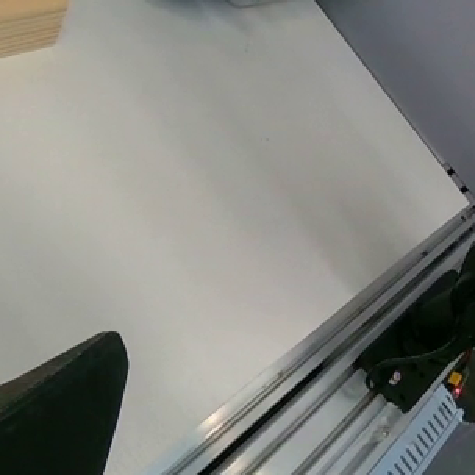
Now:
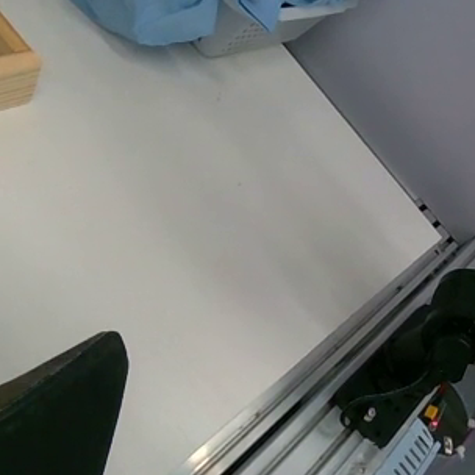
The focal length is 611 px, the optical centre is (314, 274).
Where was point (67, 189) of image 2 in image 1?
[92, 137]
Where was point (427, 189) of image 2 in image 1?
[455, 153]
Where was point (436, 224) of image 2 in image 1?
[464, 189]
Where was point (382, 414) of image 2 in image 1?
[406, 379]
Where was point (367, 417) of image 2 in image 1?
[392, 381]
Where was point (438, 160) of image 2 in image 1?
[468, 123]
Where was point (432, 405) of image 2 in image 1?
[456, 372]
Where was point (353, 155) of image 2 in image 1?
[382, 115]
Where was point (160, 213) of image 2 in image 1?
[185, 165]
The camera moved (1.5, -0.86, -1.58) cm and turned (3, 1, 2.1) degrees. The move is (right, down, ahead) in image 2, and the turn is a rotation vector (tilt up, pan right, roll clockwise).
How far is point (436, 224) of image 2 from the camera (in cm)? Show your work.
Same point in image 1: (464, 189)
Lens distortion: small
With the camera's turn undone = (464, 189) rotated by (-3, -1, -2.1) degrees = (449, 217)
Shift in x = 449 - 436 = 13 px
Pixels from centre = 449 - 314 = 135 px
Depth = (focal length · move right - pixels from centre · move ahead) / shift = (611 · 1.5 - 135 · (-1.58)) / 13 = (916.5 - (-213.3)) / 13 = 1129.8 / 13 = 86.9 cm
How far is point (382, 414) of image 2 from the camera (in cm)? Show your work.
Same point in image 1: (406, 379)
Lens distortion: small
With the camera's turn undone = (406, 379) rotated by (-3, -1, -2.1) degrees = (400, 409)
Shift in x = 400 - 382 = 18 px
Pixels from centre = 400 - 314 = 86 px
Depth = (focal length · move right - pixels from centre · move ahead) / shift = (611 · 1.5 - 86 · (-1.58)) / 18 = (916.5 - (-135.88)) / 18 = 1052.38 / 18 = 58.5 cm
